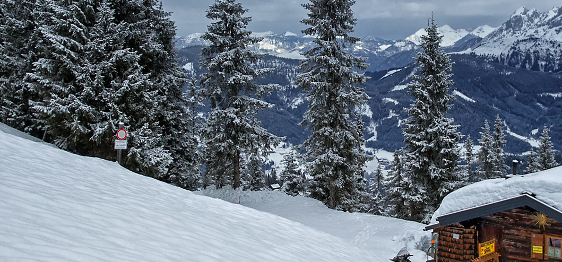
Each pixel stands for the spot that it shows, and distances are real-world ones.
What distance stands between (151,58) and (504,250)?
17354mm

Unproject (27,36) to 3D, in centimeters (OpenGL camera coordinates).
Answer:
(-1319, 504, -2776)

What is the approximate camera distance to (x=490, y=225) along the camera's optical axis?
18.2 metres

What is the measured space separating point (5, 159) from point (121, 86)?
12.5 meters

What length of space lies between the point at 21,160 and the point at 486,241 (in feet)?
51.7

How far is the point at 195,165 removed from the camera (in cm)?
3171

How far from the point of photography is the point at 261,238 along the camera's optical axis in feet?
27.2

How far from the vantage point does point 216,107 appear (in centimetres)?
2758

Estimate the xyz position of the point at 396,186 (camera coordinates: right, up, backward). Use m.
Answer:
(7.31, -3.51, -30.38)

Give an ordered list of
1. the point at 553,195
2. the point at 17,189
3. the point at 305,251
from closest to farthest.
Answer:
the point at 17,189, the point at 305,251, the point at 553,195

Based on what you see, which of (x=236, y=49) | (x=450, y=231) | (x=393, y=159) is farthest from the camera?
(x=393, y=159)

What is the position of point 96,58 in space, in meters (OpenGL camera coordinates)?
(-7.47, 3.03, -21.33)

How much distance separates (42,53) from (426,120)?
20.2 meters

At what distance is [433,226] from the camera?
19.1 meters

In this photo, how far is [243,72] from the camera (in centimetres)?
2713

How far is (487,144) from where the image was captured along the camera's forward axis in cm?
4014

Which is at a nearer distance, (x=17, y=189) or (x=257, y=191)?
(x=17, y=189)

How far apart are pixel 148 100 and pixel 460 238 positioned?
13871 millimetres

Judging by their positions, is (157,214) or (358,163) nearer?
(157,214)

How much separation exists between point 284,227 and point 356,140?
18.7 metres

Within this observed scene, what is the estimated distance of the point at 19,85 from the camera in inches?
1027

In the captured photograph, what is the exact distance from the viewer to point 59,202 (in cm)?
703

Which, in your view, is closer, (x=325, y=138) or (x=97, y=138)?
(x=97, y=138)
